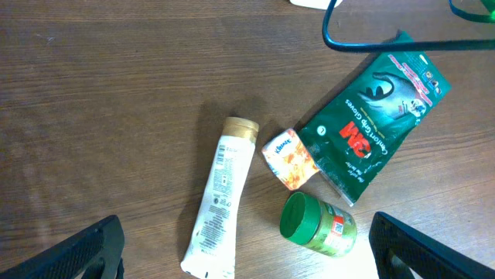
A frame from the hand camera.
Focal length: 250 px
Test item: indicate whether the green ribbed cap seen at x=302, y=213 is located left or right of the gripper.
I'm going with right.
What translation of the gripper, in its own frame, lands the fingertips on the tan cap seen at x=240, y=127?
The hand-frame displacement from the fingertips to the tan cap seen at x=240, y=127 is 1.0 cm to the left, 5.5 cm down and 22.6 cm forward.
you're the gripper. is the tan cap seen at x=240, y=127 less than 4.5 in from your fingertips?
No.
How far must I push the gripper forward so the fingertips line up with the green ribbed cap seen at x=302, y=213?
17.4 cm along the approach axis.
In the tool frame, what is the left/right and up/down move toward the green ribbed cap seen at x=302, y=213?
It's 6.9 cm to the right and 15.1 cm down.
